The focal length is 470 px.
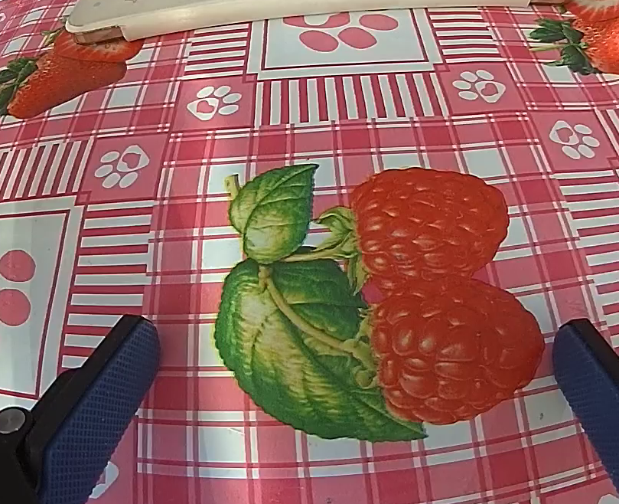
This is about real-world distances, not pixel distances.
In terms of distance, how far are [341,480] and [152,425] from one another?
4.7 centimetres

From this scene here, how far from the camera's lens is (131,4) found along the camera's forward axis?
17.7 centimetres

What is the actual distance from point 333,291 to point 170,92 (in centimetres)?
9.9

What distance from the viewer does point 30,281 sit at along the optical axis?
12.8cm

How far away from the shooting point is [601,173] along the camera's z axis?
0.432ft

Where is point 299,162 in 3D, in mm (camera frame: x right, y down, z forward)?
(-3, -27, 142)

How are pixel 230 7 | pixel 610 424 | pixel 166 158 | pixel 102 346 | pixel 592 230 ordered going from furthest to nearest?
1. pixel 230 7
2. pixel 166 158
3. pixel 592 230
4. pixel 102 346
5. pixel 610 424

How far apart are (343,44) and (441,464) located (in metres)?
0.15

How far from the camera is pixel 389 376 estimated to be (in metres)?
0.11

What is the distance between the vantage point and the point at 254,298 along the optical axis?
0.12m

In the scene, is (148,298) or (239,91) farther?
(239,91)

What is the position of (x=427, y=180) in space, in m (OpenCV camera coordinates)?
(0.035, -0.021, 0.136)

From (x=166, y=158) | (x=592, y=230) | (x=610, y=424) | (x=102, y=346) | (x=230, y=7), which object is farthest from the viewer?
(x=230, y=7)

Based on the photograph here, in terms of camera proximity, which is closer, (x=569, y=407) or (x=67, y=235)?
(x=569, y=407)

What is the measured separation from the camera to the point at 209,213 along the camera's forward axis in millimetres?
136

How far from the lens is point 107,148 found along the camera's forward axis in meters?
0.15

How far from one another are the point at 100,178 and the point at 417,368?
11.3 cm

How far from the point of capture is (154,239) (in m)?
0.13

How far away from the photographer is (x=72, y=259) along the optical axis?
130 millimetres

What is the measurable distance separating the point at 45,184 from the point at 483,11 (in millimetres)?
191

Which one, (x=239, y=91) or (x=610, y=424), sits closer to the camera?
(x=610, y=424)

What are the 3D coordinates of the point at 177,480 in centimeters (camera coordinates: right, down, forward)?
(-3.2, 5.5, 10.1)
